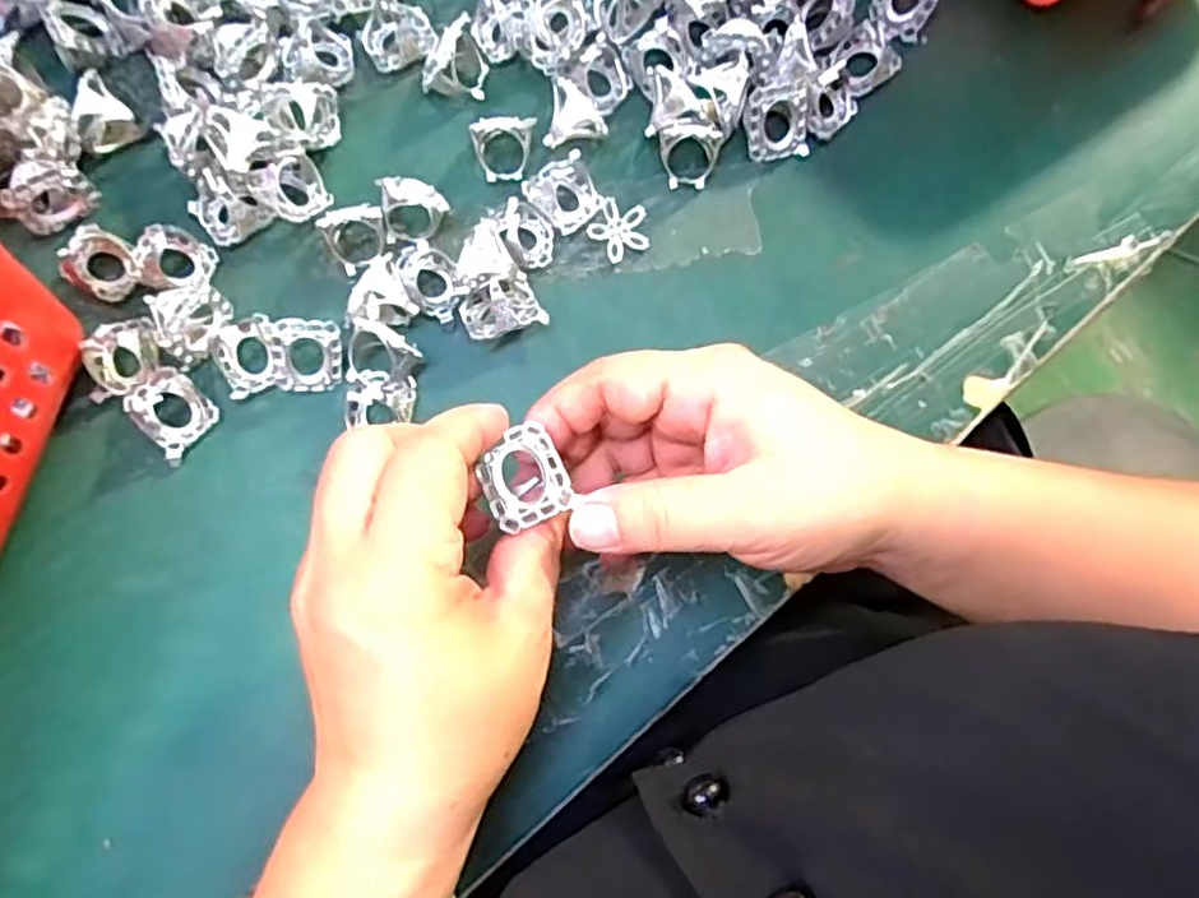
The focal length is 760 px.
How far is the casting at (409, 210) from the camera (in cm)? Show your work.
Edge pixels: (381, 208), (450, 208)
Actual size ≈ 2.9 cm
Size in pixels = 450 - 381 = 69 px
Depth = focal length · actual size / size in pixels = 760 · 2.9 / 69 = 31.9 cm
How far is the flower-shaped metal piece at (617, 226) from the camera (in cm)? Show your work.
Edge pixels: (613, 198), (613, 264)
Actual size ≈ 2.8 cm
Size in pixels = 264 - 198 = 66 px
Depth = focal length · actual size / size in pixels = 760 · 2.8 / 66 = 32.2 cm
